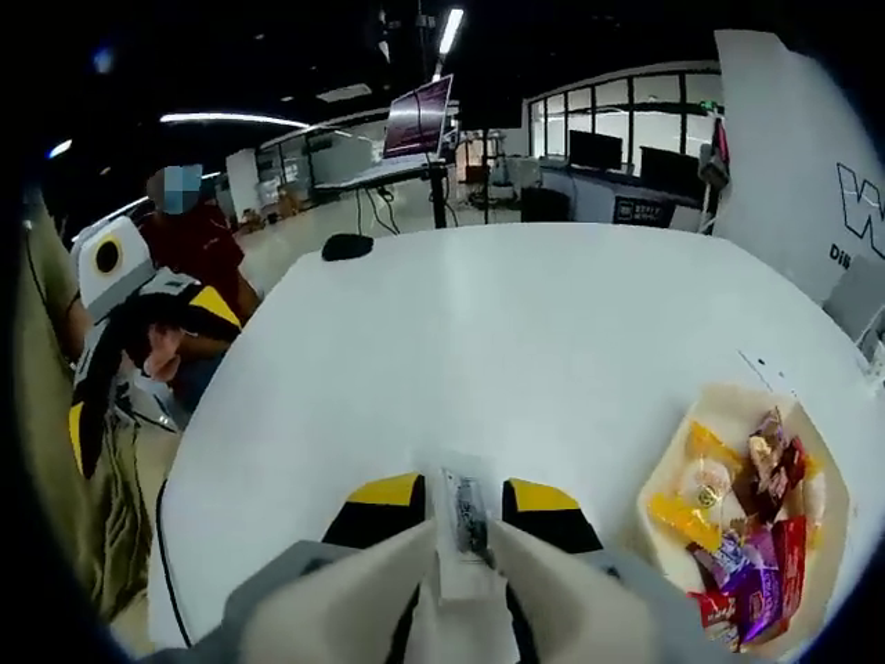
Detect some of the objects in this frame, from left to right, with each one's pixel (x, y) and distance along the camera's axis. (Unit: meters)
- black computer mouse: [339, 246], 0.448 m
- large monitor: [415, 119], 0.613 m
- large monitor: [494, 107], 1.786 m
- black office chair: [538, 204], 2.240 m
- black computer monitor: [596, 151], 1.995 m

